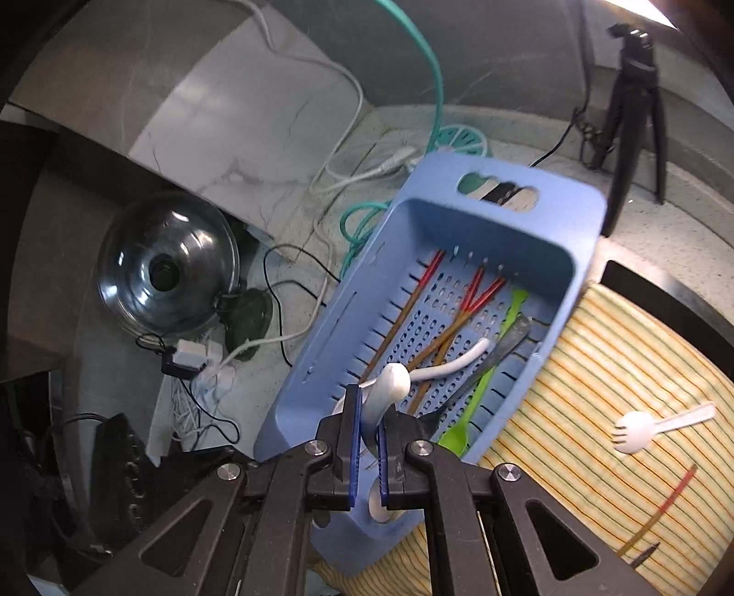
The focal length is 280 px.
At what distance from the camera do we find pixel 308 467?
0.239 feet

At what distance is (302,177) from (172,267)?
0.28m

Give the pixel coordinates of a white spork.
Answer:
(642, 423)

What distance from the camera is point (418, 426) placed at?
97 mm

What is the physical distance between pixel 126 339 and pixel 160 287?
246 mm

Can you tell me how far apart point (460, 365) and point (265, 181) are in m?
0.36

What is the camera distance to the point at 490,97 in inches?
9.55

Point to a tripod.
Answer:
[635,105]

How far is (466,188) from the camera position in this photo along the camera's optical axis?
21.3 centimetres

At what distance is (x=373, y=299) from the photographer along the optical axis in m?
0.28

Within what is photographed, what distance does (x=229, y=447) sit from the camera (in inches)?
7.39

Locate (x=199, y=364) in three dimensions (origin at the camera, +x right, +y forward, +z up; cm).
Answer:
(-29.9, 43.2, -8.1)

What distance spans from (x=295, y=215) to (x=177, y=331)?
0.34 m

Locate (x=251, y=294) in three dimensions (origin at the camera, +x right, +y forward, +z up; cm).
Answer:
(-20.7, 46.9, 4.3)

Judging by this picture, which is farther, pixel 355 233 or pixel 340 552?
pixel 355 233

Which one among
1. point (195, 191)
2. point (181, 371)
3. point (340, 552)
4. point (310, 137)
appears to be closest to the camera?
point (340, 552)

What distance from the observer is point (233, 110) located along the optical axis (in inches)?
10.67

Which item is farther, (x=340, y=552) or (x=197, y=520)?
(x=340, y=552)

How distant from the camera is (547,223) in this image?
167 millimetres
